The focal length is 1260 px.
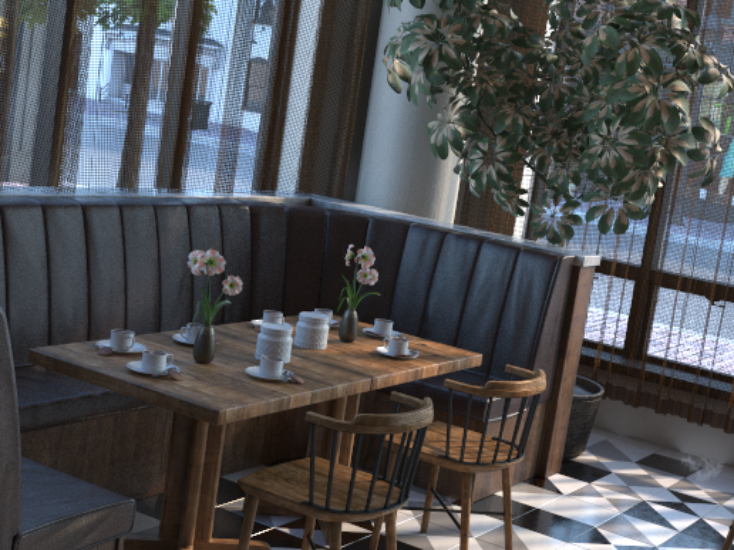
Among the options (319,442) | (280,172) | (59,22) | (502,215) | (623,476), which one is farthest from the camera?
(502,215)

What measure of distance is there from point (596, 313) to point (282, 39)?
241cm

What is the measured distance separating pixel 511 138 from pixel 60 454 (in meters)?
2.77

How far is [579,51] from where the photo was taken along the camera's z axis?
6.55m

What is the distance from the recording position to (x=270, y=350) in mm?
4686

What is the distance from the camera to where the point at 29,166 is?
5.57 meters

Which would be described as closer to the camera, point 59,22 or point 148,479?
point 148,479

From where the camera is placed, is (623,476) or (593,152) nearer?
(593,152)

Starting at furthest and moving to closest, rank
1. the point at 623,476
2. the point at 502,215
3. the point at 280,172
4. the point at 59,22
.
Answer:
the point at 502,215 > the point at 280,172 > the point at 623,476 > the point at 59,22

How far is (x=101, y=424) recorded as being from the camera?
5035mm

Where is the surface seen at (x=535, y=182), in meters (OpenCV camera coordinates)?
(1.01, -0.55, 7.47)

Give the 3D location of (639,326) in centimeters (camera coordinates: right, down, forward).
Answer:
(156, 29, 713)

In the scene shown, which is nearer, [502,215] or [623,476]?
[623,476]

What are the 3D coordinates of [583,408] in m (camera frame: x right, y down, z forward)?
(1.16, 0.71, 6.65)

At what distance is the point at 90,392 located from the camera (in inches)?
194

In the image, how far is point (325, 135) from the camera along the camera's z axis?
724cm

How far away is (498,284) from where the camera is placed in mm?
6173

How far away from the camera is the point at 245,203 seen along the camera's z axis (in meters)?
6.37

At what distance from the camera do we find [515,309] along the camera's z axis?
6100mm

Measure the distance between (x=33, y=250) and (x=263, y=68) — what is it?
1951mm

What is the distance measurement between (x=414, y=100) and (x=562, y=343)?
1472mm

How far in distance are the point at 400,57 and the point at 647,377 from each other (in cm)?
231

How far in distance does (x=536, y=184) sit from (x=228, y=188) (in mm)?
1936
